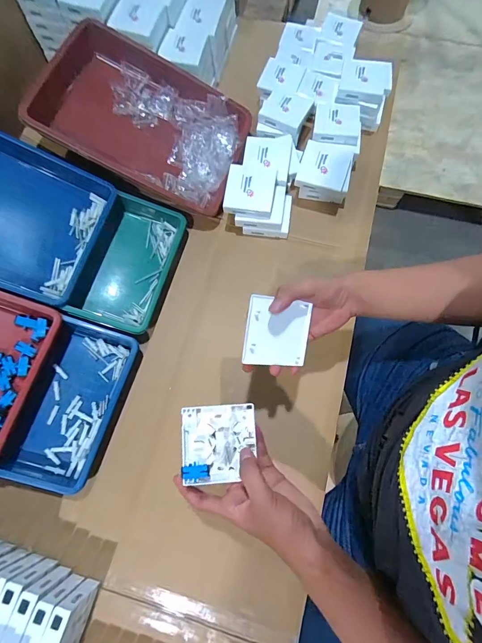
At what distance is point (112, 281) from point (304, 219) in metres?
0.38

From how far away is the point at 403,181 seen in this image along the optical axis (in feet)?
4.77

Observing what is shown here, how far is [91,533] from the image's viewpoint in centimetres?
48.1

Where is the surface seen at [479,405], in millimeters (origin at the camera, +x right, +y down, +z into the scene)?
(195, 69, 274)

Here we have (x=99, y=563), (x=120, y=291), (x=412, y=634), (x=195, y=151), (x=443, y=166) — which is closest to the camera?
(x=412, y=634)

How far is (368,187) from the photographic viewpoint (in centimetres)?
77.3

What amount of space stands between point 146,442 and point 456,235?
5.181 ft

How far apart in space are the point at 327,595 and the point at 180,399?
392mm

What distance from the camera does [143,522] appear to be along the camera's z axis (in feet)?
1.65

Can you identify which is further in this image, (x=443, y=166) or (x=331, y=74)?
(x=443, y=166)

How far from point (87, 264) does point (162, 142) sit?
28.4 centimetres

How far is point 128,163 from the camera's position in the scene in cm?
63.8

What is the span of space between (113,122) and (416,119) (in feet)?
4.97

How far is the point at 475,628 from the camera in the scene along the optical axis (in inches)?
8.42

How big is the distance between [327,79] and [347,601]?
0.86 meters

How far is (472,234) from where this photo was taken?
148.8cm

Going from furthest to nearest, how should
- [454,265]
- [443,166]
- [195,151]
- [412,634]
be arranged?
[443,166]
[195,151]
[454,265]
[412,634]

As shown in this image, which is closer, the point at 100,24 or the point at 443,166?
the point at 100,24

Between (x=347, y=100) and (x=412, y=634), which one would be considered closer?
(x=412, y=634)

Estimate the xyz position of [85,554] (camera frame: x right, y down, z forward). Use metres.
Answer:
(-0.220, 0.329, 0.471)

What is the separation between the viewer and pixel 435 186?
4.756ft

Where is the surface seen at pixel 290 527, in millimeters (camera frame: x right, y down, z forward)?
(50, 208, 338)

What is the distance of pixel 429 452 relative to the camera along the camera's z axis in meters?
0.30
